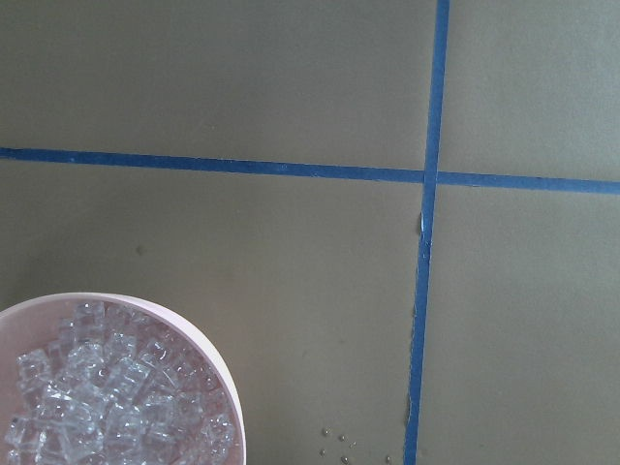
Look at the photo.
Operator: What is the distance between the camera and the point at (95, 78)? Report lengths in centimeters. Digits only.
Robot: 36.0
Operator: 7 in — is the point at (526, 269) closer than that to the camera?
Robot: Nope
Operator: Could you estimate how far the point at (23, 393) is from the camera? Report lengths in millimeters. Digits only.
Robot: 328
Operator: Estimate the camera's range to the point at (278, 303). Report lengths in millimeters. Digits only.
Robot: 369
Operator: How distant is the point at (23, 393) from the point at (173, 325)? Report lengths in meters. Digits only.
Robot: 0.153
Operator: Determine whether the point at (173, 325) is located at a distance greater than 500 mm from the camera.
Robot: Nope
